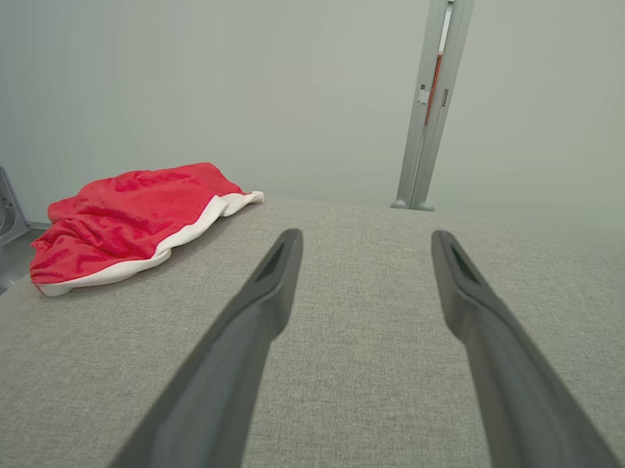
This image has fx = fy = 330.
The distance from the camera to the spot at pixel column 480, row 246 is 0.354 m.
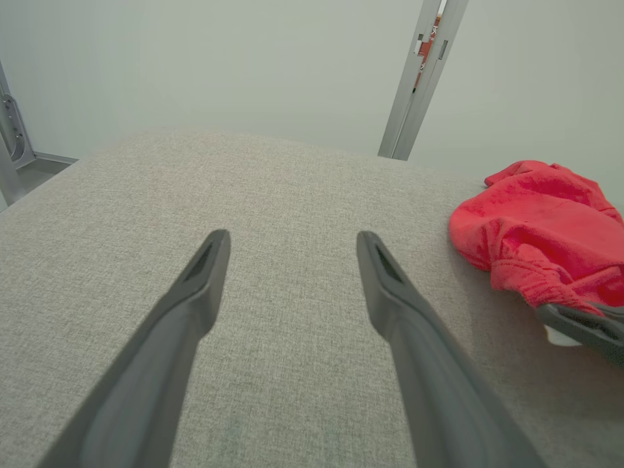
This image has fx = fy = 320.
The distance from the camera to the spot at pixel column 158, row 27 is 0.625 m.
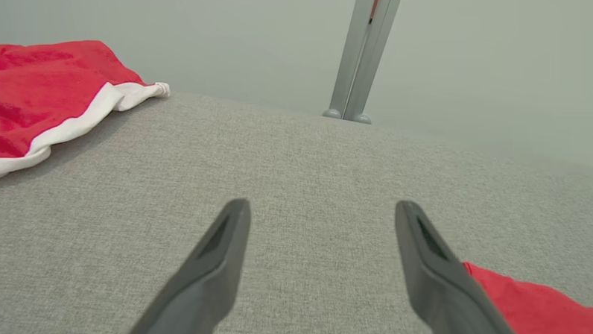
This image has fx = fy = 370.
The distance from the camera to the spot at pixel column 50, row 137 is 0.272 m.
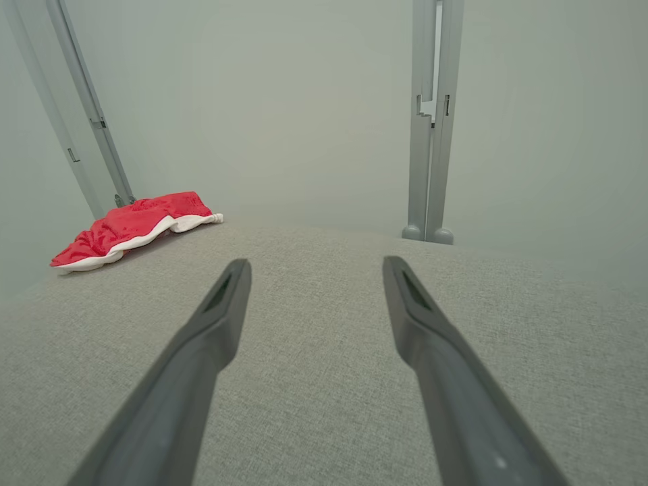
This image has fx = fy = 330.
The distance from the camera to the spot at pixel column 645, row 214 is 0.542 m.
